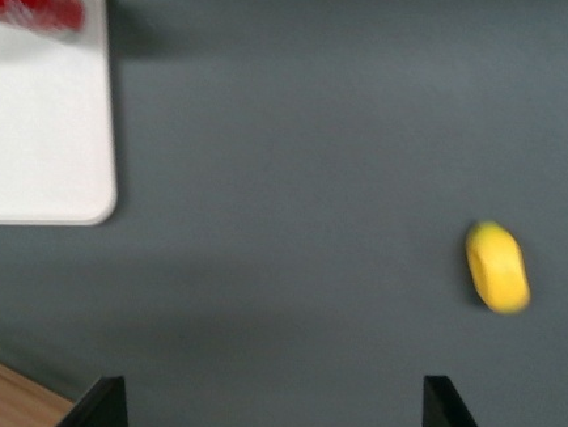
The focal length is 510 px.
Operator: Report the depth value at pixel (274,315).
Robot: 0.53 m.
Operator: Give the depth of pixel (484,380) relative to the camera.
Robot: 0.53 m.
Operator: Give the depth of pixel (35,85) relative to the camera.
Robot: 0.52 m.
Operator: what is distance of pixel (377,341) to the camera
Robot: 0.53 m.
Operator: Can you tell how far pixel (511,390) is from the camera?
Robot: 0.53 m.
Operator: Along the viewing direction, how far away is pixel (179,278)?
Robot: 0.54 m.
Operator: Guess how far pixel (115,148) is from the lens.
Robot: 0.52 m.
